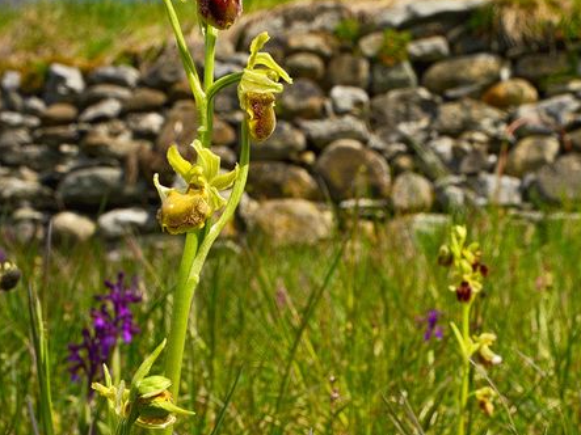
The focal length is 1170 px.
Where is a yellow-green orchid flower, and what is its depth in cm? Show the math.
Position in the image: (261, 89)
Edges: (260, 140), (262, 33)
Size in the image = sqrt((262 - 260)^2 + (140 - 33)^2) = 107 px
Physical size: about 2.7 cm
Distance from the camera = focal length * physical size / size in the image = 1170 * 2.7 / 107 = 29.5 cm
